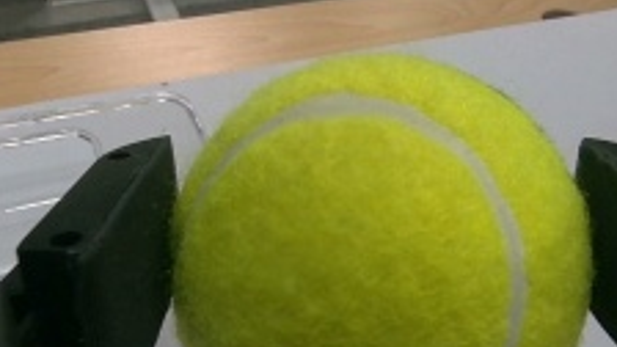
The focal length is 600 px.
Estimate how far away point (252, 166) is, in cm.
8.6
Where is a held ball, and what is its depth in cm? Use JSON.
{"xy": [381, 263], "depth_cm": 7.9}
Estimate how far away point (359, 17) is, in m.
0.472
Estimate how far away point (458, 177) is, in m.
0.082
